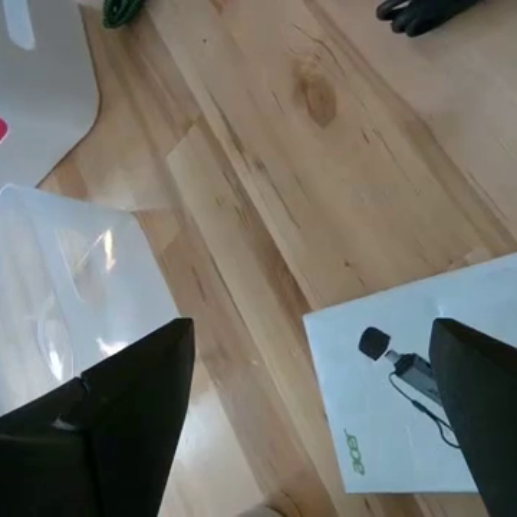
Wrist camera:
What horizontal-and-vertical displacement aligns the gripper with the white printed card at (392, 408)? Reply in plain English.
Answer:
1.5 inches to the right and 2.8 inches down should do it.
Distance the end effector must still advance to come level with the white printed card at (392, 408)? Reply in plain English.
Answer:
2.7 inches or so.
